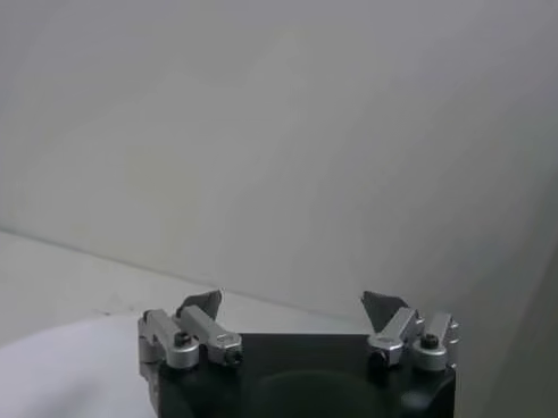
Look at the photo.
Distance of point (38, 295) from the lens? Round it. 41 cm
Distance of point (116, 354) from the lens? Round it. 33 cm
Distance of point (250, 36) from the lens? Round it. 50 cm
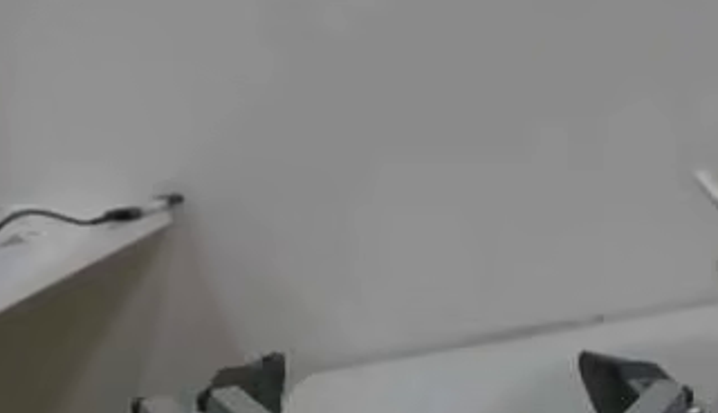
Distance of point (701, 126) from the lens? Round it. 69 cm
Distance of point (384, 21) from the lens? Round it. 72 cm
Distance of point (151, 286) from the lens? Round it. 82 cm
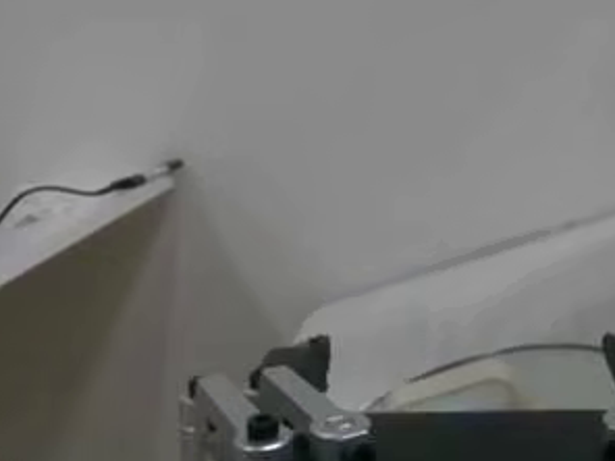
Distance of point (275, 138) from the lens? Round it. 79 cm
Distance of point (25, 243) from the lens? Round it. 65 cm
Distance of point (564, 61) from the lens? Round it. 69 cm
